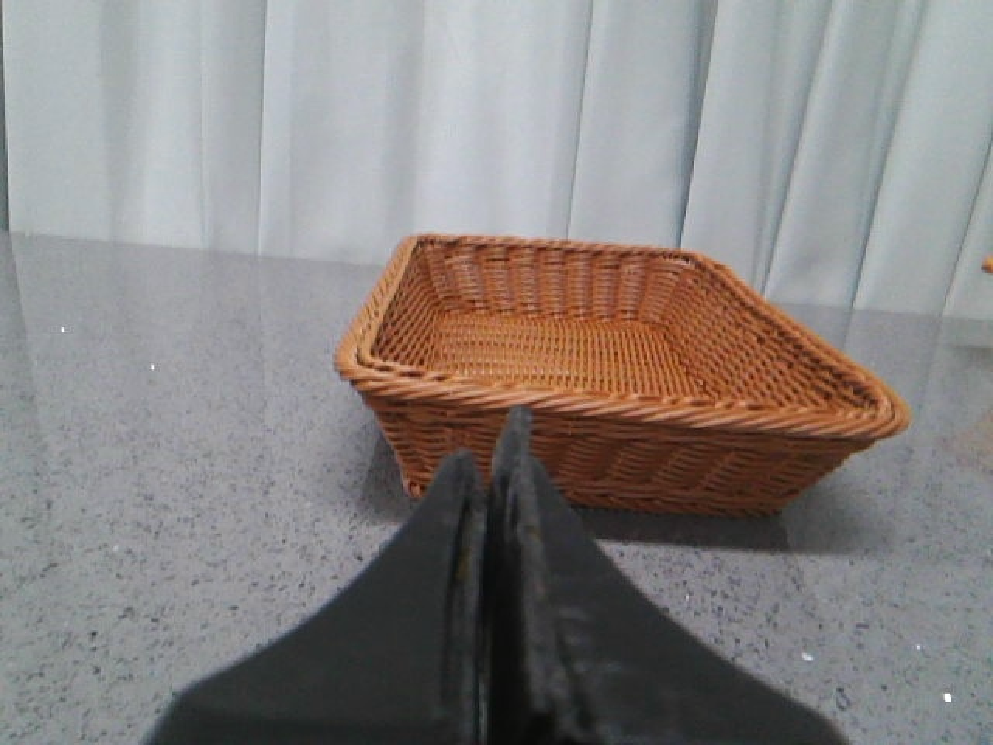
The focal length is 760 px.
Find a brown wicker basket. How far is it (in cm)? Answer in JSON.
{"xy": [626, 360], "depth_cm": 52.4}
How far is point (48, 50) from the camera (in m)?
0.730
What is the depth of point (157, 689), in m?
0.226
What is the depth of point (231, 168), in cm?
76.5
